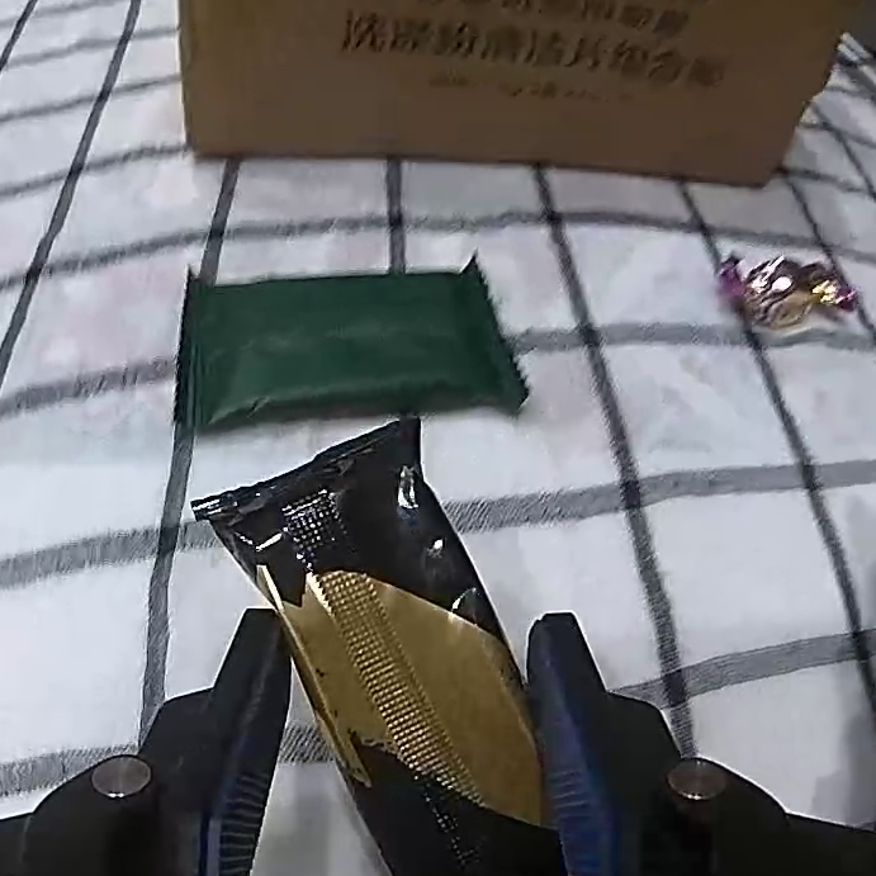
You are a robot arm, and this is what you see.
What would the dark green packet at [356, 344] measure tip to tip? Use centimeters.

8.9 centimeters

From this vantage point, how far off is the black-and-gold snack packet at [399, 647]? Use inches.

4.6 inches

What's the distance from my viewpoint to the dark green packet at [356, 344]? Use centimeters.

20.7 centimeters

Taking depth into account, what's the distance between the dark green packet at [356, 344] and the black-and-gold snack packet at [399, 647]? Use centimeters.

10.8 centimeters

